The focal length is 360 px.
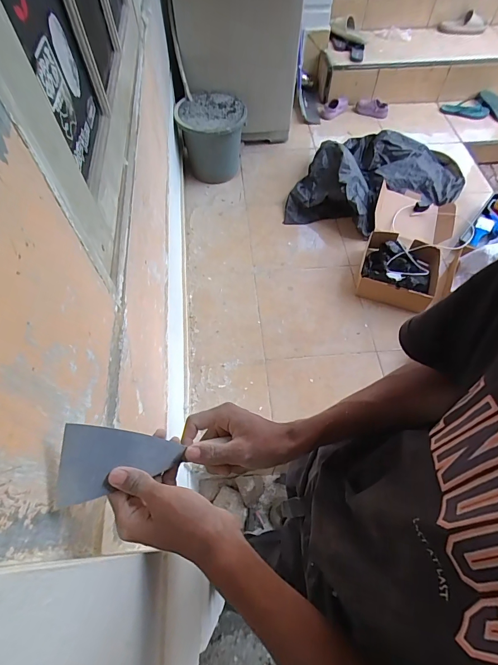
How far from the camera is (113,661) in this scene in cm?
25.1

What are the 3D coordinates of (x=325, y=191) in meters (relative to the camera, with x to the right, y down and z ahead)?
(0.345, -0.636, 1.624)

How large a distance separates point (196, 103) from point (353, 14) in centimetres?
130.2

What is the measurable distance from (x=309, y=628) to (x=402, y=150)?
1.951 metres

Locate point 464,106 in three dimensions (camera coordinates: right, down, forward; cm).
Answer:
(124.5, -130.3, 206.8)

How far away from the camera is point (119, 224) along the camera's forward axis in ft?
2.002

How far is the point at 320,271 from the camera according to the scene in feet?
4.768

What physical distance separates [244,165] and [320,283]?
0.832 m

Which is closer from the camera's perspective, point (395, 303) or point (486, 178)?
point (395, 303)

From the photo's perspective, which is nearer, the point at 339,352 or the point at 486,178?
the point at 339,352

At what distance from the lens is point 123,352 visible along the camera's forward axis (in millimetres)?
536

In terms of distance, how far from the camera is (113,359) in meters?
0.494

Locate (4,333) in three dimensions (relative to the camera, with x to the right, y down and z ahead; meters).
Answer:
(-0.181, 0.001, 0.266)

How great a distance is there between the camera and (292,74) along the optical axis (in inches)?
82.14

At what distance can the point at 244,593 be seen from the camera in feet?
0.938

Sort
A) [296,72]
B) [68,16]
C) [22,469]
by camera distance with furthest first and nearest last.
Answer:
1. [296,72]
2. [68,16]
3. [22,469]

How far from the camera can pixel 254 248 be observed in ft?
5.042

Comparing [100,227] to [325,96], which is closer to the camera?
[100,227]

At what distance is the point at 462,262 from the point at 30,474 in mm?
1579

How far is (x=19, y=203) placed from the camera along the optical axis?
29.7cm

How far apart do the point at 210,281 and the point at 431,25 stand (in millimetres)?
2119

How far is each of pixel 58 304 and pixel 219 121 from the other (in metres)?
1.499

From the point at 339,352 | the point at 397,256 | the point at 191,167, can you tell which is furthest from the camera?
the point at 191,167
